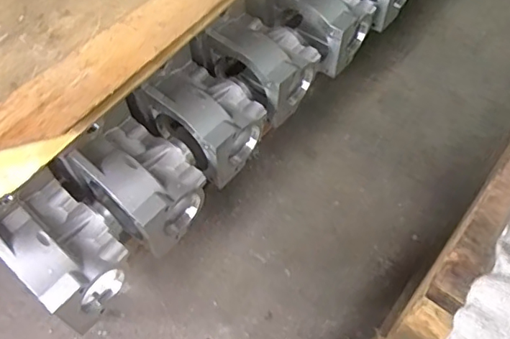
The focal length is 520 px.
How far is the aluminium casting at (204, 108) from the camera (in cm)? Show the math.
Edge pixels: (153, 74), (251, 155)
Actual size ≈ 22.1 cm
Apparent size = √((251 − 153)² + (155 − 74)²) = 127 px
Depth = focal length × actual size ÷ apparent size = 520 × 22.1 ÷ 127 = 90.5 cm
